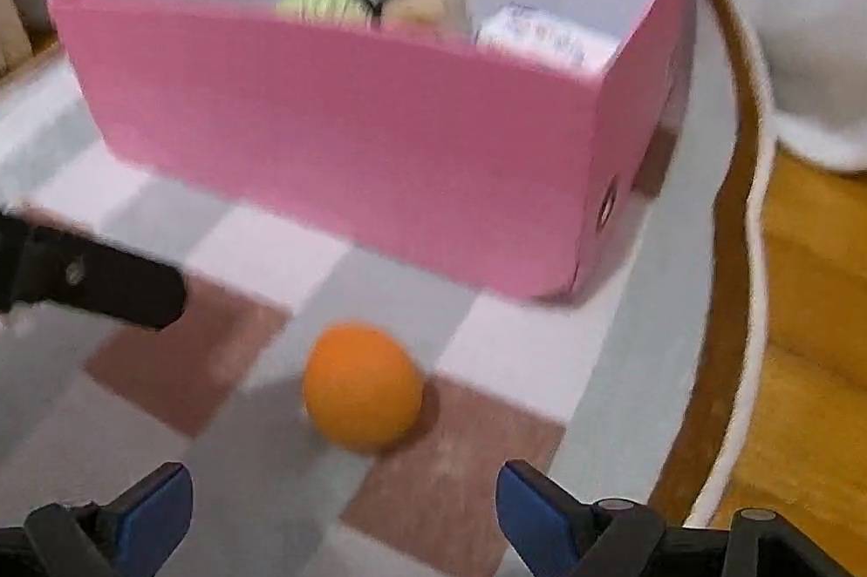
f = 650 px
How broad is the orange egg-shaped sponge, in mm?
40
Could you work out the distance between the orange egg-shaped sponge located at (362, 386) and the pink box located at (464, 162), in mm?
84
